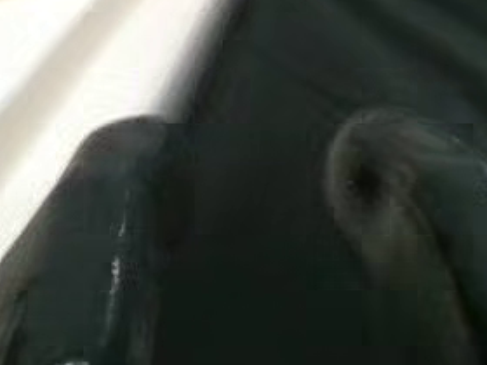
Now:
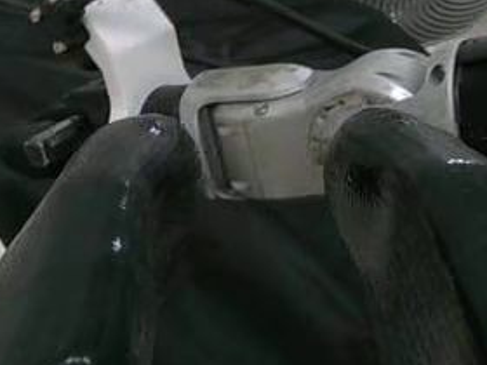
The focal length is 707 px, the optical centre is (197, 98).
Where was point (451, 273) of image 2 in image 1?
on the gripper
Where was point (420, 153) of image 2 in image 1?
on the gripper
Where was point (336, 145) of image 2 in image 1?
on the gripper
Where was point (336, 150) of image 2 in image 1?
on the gripper
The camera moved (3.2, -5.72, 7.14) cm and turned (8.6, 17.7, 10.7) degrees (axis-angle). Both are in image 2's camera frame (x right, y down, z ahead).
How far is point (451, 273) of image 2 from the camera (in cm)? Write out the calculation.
Match in image 1: it moves with the camera, so can't triangulate
Estimated depth: about 6.3 cm
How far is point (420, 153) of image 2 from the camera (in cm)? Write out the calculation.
Match in image 1: it moves with the camera, so can't triangulate
Estimated depth: about 7.7 cm
